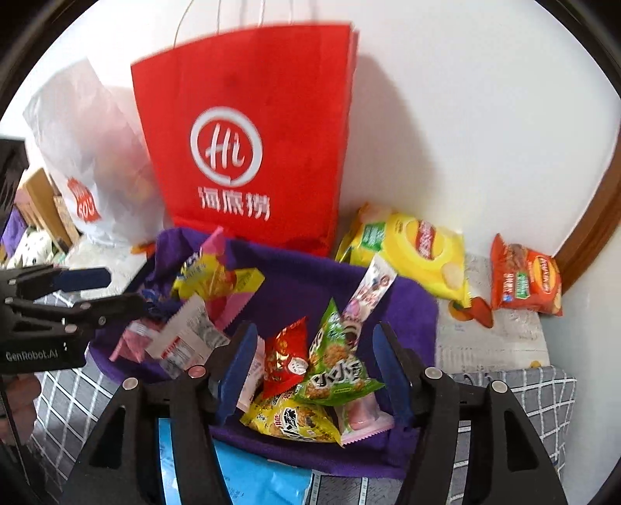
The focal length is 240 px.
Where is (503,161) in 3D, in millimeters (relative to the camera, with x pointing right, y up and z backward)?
(255, 139, -227)

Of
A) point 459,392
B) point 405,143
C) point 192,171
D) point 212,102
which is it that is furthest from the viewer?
point 405,143

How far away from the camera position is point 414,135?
0.803 feet

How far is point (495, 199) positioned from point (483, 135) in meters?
0.10

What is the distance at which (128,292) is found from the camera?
22.0cm

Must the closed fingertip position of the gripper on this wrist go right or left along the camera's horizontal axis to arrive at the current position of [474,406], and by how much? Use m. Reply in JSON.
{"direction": "right", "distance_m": 0.052}

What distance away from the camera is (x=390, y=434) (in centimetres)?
15.8

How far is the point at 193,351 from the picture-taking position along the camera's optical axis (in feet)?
0.55

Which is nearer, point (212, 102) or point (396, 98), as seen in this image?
point (212, 102)

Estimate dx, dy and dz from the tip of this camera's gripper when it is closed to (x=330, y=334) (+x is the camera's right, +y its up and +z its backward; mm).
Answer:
(10, -15, -41)

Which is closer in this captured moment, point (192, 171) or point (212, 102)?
point (212, 102)

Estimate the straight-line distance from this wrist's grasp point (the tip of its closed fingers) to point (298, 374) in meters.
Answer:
0.06

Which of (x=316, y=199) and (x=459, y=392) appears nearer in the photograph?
(x=459, y=392)

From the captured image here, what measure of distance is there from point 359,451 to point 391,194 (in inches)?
12.16

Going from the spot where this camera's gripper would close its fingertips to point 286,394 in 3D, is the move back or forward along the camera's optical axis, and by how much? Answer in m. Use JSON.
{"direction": "forward", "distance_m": 0.032}

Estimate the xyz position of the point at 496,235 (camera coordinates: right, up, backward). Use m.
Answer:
(0.301, 0.048, -0.311)

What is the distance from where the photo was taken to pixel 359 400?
0.16 meters

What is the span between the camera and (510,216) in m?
0.28

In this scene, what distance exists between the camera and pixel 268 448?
134mm

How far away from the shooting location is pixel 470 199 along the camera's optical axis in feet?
0.94

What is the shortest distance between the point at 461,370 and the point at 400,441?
0.383 feet

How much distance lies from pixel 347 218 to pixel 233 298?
0.657 feet

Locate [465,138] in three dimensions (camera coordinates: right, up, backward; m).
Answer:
(0.188, 0.158, -0.226)

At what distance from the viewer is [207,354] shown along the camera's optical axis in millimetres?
179

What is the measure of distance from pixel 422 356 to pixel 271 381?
0.448 ft

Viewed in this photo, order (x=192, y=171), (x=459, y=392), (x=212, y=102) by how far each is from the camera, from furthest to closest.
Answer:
(x=192, y=171), (x=212, y=102), (x=459, y=392)

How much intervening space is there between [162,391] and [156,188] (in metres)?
0.32
